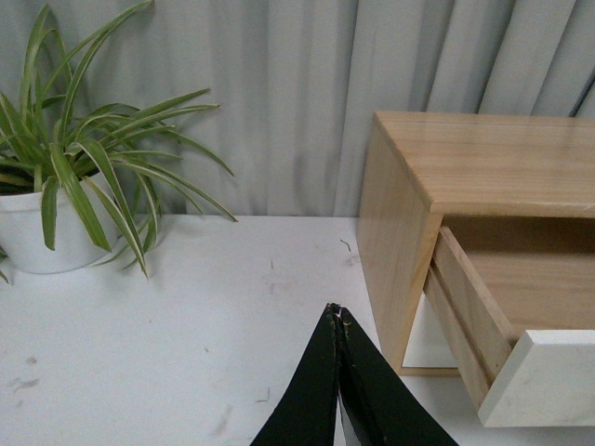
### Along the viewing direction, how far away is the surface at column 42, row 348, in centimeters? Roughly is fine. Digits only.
41

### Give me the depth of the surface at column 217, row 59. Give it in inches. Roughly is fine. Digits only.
20

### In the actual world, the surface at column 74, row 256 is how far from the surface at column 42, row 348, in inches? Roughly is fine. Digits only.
5

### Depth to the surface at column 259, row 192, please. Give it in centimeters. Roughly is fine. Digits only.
65

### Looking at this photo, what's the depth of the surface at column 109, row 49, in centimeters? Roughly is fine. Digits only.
51

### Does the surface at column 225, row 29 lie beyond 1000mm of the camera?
No

